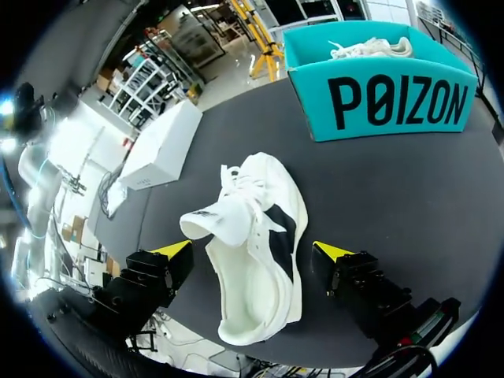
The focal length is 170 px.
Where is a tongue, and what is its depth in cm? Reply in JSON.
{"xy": [226, 220], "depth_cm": 15.4}
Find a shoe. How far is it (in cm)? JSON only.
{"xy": [256, 220], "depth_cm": 18.3}
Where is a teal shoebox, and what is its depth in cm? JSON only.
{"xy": [352, 98], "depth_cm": 18.9}
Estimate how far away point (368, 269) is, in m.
0.062
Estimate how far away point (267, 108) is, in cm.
41.5
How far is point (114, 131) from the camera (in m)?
3.294
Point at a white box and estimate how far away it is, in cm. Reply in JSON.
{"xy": [154, 161], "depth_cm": 40.1}
